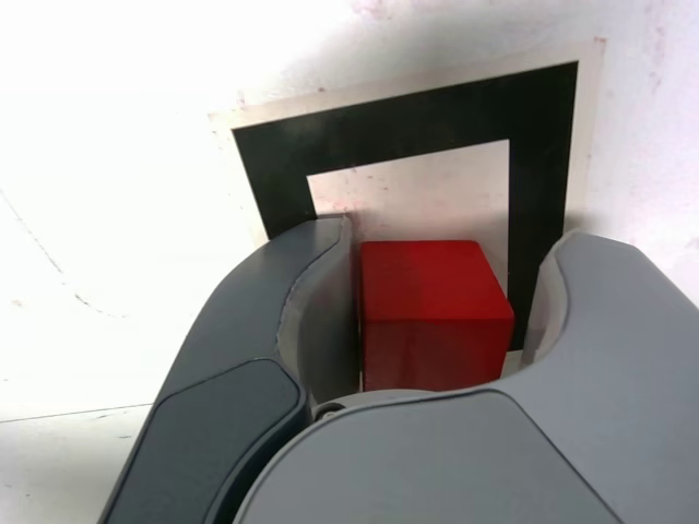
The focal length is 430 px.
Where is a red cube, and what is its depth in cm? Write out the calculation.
Position in the image: (438, 317)
Opposite edges: (362, 316), (512, 316)
Apparent span = 512 − 362 = 150 px
Real span ≈ 3.9 cm
Depth = focal length × real span / apparent span = 430 × 3.9 / 150 = 11.2 cm
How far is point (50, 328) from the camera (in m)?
0.167
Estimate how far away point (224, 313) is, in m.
0.087
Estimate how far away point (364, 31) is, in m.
0.110
